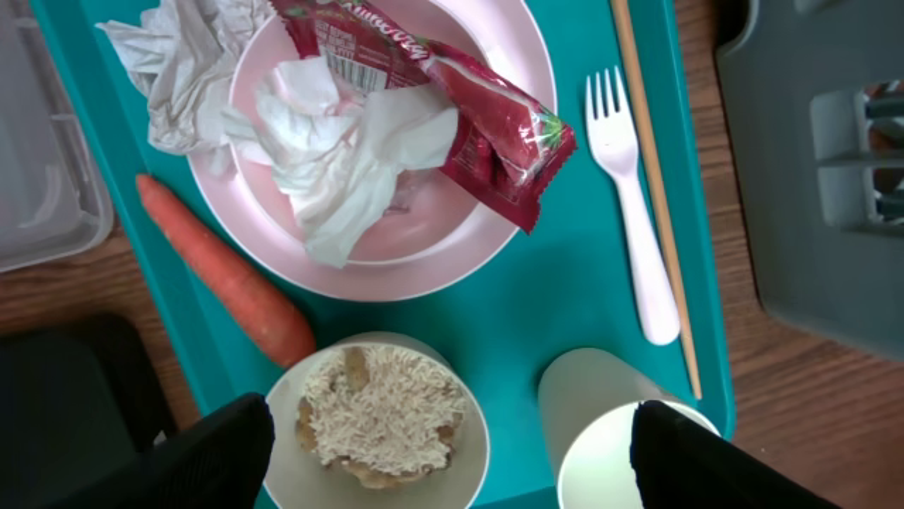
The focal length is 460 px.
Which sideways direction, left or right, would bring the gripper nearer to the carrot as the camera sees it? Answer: left
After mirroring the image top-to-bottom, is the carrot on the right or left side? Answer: left
